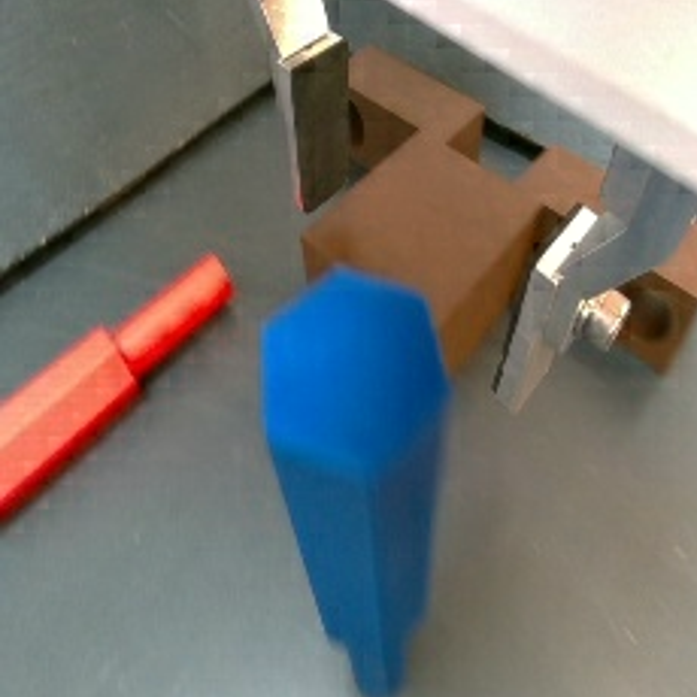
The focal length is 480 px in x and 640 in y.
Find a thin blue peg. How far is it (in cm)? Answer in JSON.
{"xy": [362, 465], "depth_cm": 4.8}
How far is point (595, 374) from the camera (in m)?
0.18
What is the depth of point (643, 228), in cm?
9.8
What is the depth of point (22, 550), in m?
0.15
